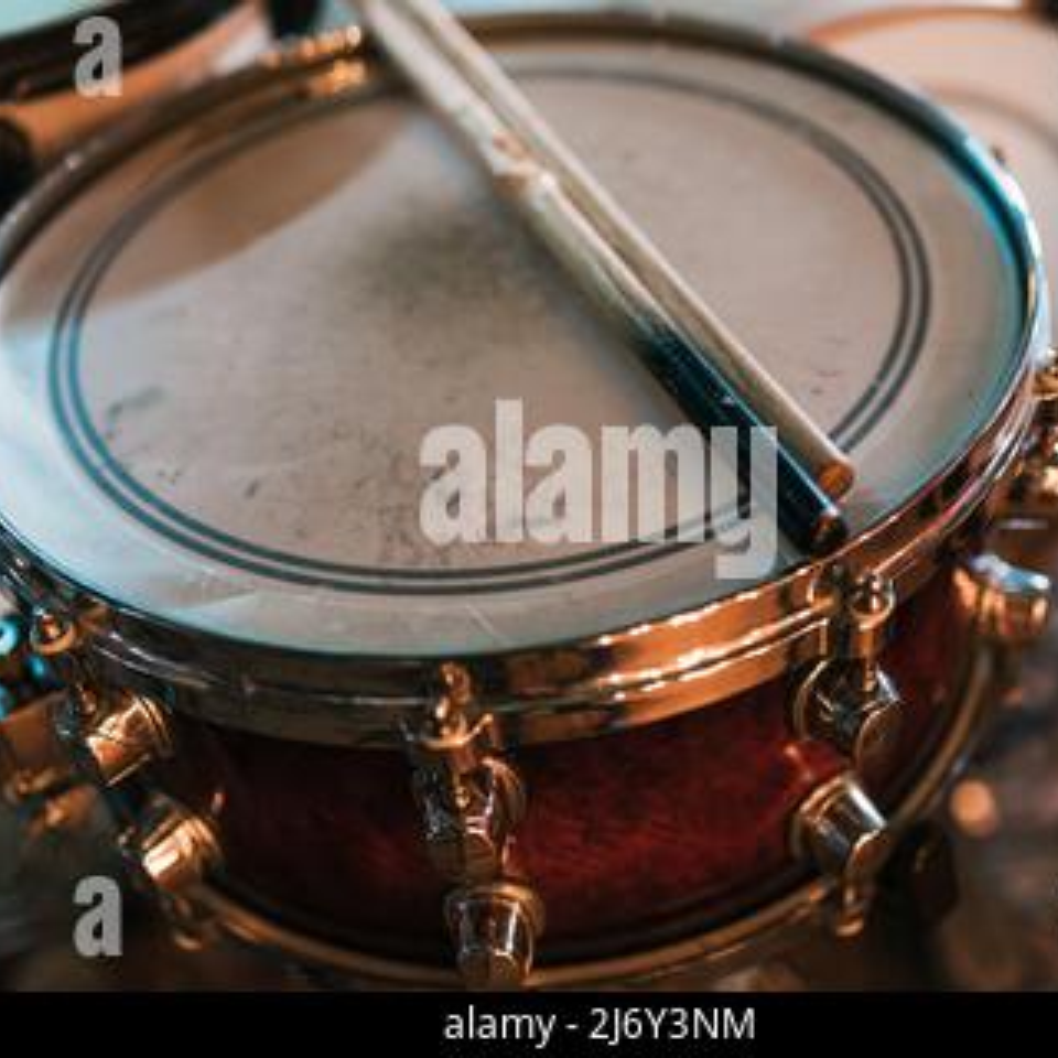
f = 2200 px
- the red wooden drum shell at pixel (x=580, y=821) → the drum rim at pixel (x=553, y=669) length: 82 mm.
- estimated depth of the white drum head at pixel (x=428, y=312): 798 mm.
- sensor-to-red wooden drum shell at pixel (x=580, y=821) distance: 727 mm.
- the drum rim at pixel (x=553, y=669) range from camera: 666 mm.
